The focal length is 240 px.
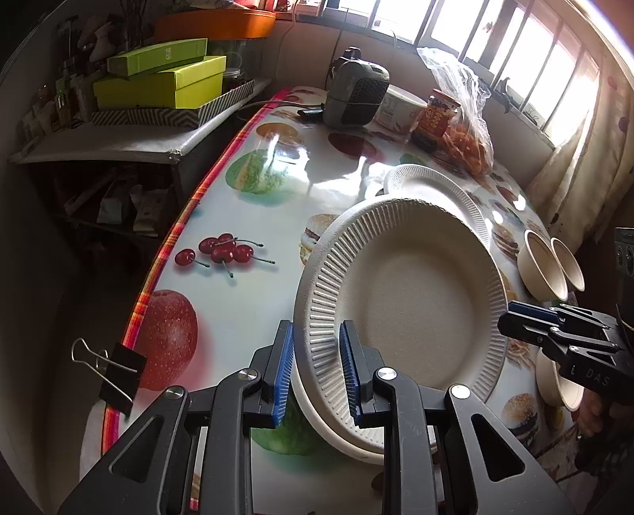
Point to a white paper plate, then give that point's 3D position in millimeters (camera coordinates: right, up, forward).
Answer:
[404,293], at (59, -18, 152)

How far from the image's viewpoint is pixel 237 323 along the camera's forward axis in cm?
17.0

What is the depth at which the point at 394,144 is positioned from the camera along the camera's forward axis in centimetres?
40.6

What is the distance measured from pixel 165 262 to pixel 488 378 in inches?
10.88

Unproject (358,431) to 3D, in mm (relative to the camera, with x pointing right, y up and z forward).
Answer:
(23, -88, 107)

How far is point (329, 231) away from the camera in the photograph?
0.447ft

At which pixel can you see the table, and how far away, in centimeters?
(254, 285), 19.0 centimeters

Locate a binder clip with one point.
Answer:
(115, 372)

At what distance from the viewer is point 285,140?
32.1 centimetres

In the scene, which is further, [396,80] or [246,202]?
[396,80]

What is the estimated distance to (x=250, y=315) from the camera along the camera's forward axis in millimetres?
176

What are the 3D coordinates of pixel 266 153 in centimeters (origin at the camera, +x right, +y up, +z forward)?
(-6.5, 14.7, 29.1)

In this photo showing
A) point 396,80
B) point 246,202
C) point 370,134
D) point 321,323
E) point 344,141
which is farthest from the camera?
point 396,80

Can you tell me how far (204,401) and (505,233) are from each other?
1.569ft

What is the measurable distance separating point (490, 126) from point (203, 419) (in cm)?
92.3

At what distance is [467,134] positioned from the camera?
0.412 m

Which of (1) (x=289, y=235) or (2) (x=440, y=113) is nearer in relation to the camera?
(1) (x=289, y=235)

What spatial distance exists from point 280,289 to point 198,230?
96 mm

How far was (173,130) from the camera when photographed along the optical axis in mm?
306

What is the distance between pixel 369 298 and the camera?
14.4 centimetres
